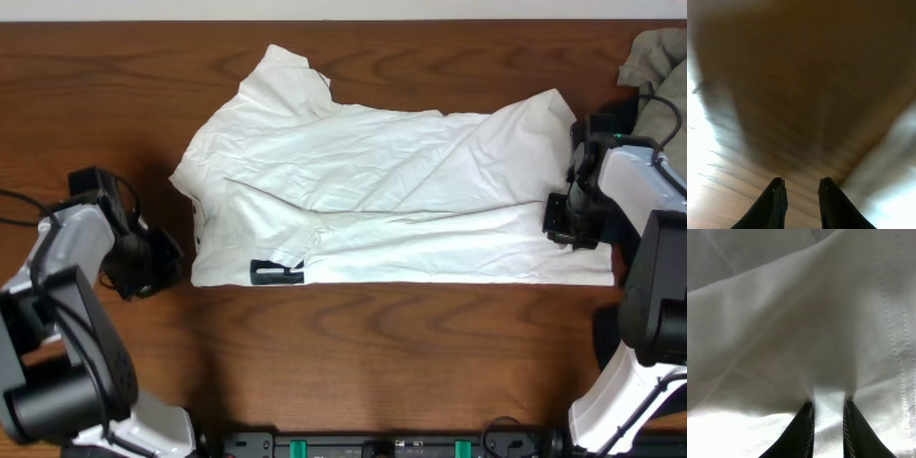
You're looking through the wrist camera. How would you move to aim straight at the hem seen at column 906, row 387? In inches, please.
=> 1.4 in to the right / 0.5 in up
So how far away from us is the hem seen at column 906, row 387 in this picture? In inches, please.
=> 3.8 in
